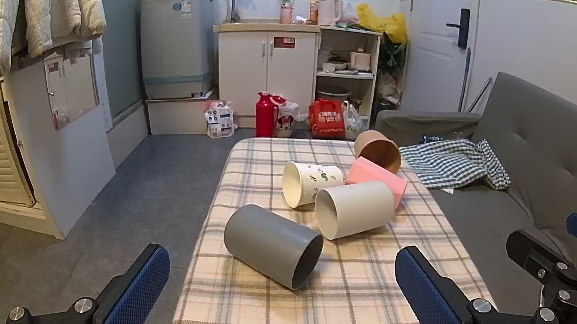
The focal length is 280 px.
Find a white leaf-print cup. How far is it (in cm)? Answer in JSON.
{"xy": [310, 183], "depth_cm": 40.7}
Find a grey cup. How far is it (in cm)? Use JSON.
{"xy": [272, 251], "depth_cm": 27.9}
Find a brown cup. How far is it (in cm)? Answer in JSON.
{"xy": [378, 149], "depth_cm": 54.0}
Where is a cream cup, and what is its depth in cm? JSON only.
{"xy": [357, 210], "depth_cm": 34.6}
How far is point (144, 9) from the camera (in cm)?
150.9
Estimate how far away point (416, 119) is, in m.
1.109
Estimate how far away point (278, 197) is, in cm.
46.1
